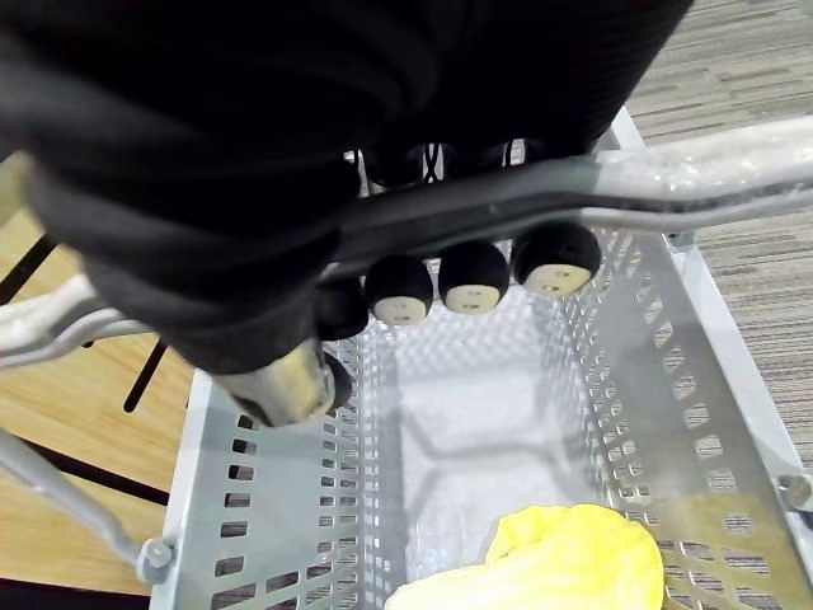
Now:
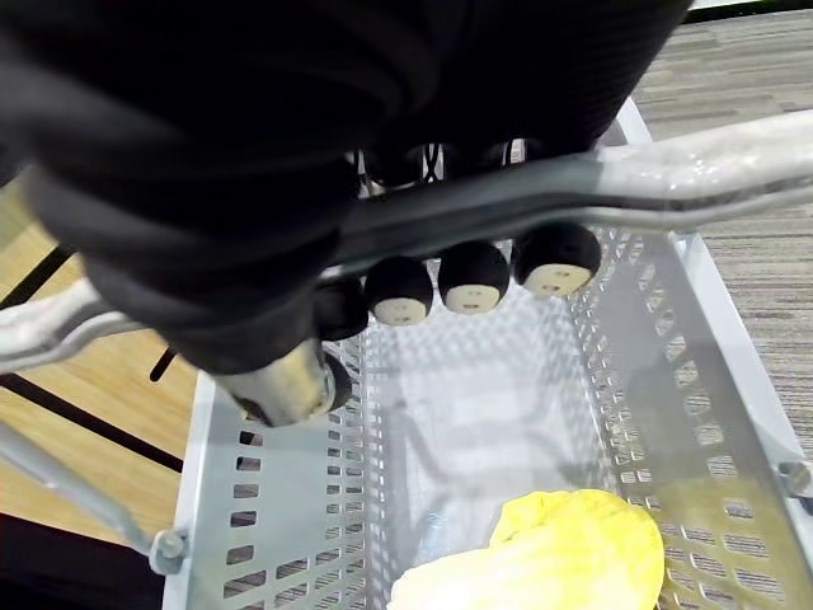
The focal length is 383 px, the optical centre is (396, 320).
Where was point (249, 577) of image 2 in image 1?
[238, 590]
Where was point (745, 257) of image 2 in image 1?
hidden
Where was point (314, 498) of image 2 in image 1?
[307, 509]
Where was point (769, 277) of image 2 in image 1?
[728, 237]
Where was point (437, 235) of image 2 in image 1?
on the gripper
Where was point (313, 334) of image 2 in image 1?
on the gripper
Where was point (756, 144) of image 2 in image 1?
on the gripper
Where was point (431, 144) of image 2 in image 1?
on the gripper
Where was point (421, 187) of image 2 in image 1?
on the gripper
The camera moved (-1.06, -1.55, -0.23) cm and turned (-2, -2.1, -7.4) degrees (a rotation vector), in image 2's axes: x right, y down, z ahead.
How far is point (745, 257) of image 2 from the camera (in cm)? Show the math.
Same point in image 1: hidden, so can't triangulate
Estimated depth: about 59.6 cm
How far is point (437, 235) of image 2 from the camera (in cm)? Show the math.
Same point in image 1: it moves with the camera, so can't triangulate
Estimated depth: about 8.3 cm
